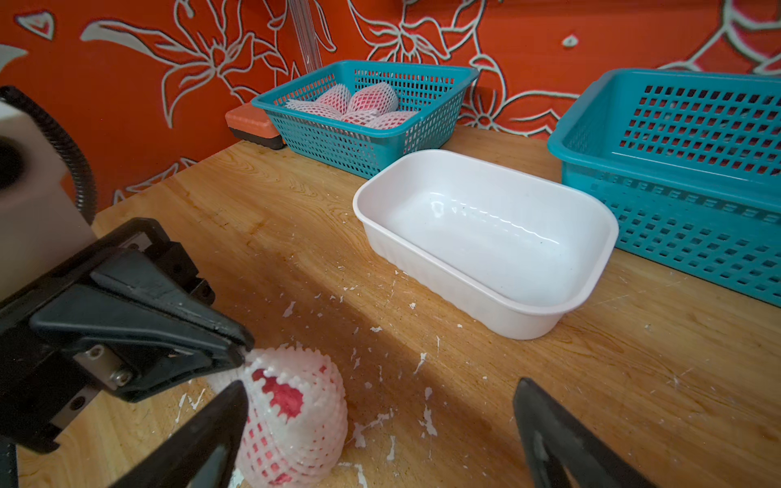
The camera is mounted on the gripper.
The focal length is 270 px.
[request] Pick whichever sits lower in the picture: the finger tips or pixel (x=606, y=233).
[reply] the finger tips
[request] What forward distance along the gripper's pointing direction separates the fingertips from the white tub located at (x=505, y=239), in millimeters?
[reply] 241
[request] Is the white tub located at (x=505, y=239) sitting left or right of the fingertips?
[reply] right
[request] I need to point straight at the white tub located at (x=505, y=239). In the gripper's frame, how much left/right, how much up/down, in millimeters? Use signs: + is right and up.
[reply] [151, -65]
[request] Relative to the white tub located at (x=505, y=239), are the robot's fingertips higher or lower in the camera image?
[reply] lower
